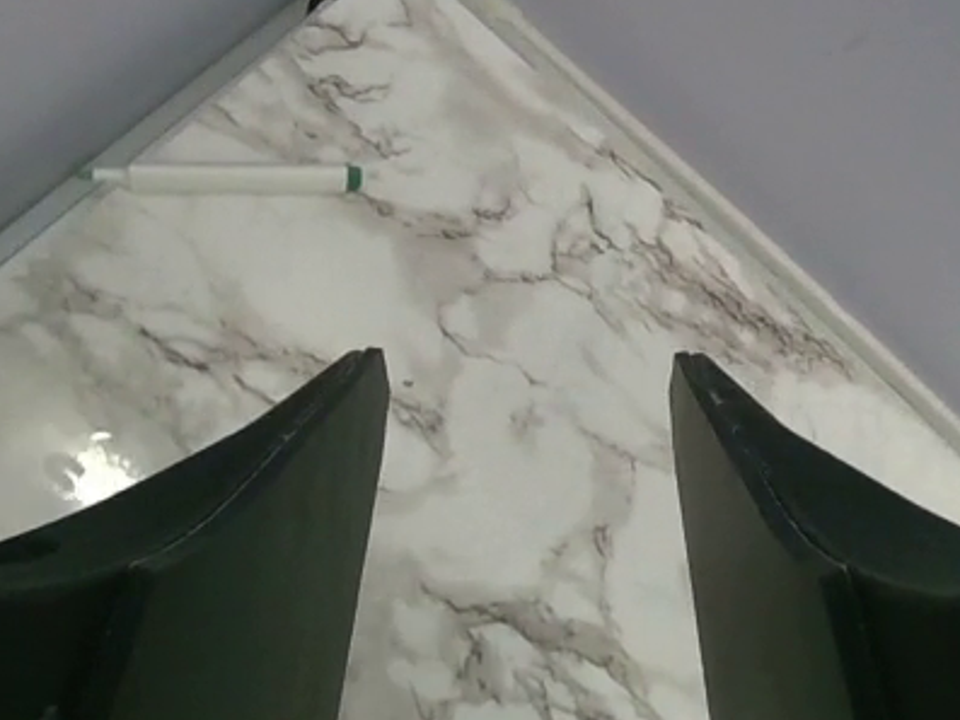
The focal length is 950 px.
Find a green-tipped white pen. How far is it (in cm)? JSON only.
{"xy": [139, 177], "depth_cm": 38.5}
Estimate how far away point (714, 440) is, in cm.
10.4
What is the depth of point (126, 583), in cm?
6.5
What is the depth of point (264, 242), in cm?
39.6
